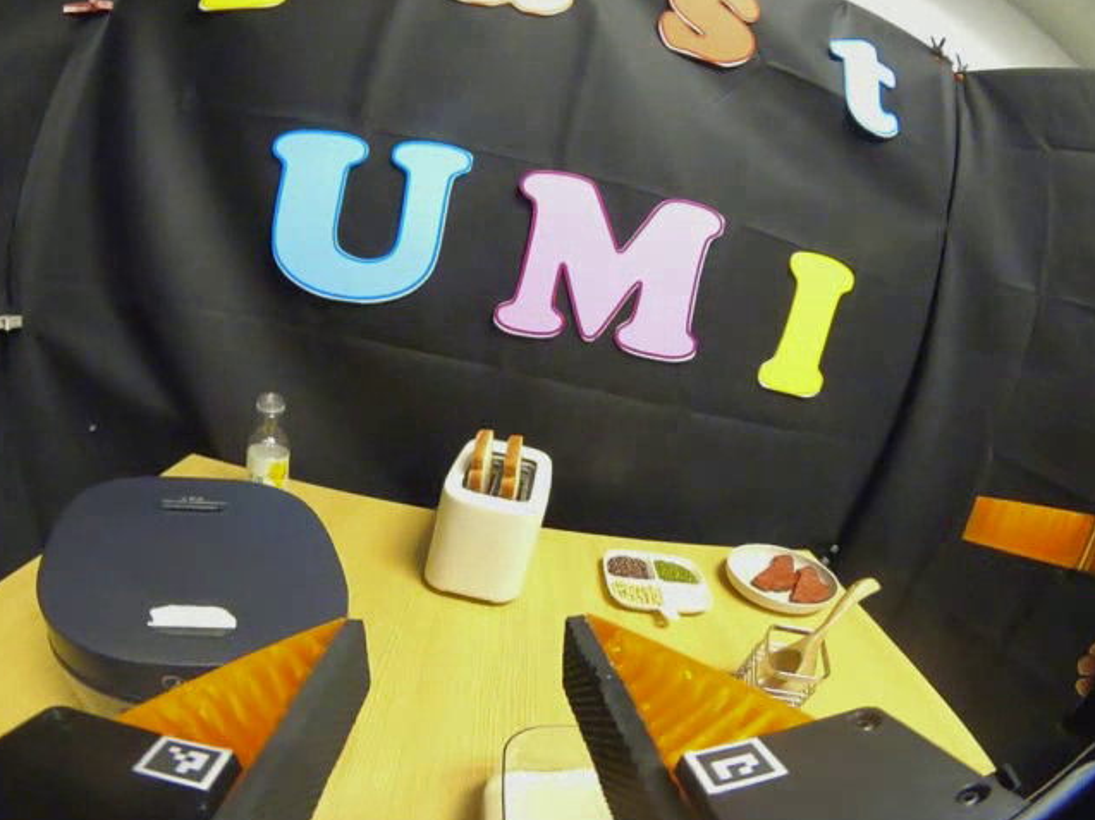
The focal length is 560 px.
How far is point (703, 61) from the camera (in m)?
0.79
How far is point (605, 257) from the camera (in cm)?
88.0
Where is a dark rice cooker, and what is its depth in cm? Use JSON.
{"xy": [189, 583], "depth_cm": 30.8}
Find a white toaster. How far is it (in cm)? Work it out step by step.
Position in the image: (489, 526)
Endpoints: (436, 508), (539, 531)
Span in pixels = sqrt((539 - 436)^2 + (531 - 508)^2) = 106 px
Real span: about 12.2 cm
Depth = focal length * real span / span in pixels = 560 * 12.2 / 106 = 64.5 cm
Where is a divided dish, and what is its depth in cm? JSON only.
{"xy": [654, 583], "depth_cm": 70.0}
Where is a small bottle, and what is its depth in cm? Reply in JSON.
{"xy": [267, 440], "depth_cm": 78.3}
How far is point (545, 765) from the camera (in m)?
0.34
